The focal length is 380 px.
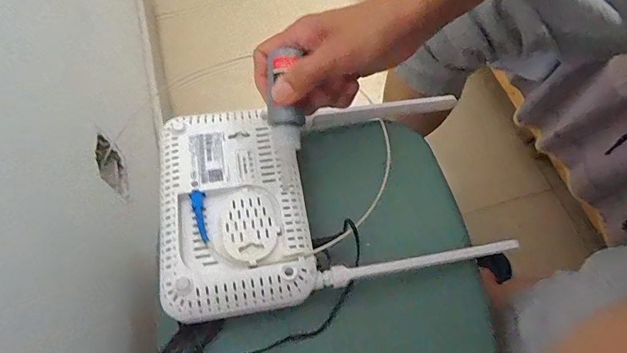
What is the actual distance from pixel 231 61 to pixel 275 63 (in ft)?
3.23

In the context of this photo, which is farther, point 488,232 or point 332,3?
point 332,3

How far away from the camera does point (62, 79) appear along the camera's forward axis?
1.18 m

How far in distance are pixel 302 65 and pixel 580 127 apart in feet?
2.01

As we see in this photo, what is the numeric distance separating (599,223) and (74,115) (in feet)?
4.68

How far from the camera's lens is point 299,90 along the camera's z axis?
270 mm

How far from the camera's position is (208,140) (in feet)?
1.12

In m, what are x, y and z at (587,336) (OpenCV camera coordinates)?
(0.147, 0.086, 0.206)

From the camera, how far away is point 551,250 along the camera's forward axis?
787 mm

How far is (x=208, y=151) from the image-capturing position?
0.34 meters

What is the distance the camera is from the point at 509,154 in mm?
887

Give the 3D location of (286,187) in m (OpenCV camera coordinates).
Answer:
(-0.023, 0.009, 0.326)

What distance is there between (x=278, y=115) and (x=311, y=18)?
0.07m

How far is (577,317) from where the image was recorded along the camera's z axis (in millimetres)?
267

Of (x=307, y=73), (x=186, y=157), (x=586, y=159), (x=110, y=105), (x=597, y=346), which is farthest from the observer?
(x=110, y=105)

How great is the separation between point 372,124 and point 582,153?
49.0 cm

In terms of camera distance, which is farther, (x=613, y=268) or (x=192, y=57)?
(x=192, y=57)

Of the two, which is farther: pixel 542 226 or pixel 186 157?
pixel 542 226

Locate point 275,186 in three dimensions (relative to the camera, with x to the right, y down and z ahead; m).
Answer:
(-0.032, 0.009, 0.326)

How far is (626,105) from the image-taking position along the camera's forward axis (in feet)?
1.84

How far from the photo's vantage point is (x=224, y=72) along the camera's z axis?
3.961 feet

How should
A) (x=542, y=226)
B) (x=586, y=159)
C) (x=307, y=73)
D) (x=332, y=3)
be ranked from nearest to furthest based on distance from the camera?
(x=307, y=73) < (x=586, y=159) < (x=542, y=226) < (x=332, y=3)

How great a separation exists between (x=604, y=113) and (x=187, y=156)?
2.072ft
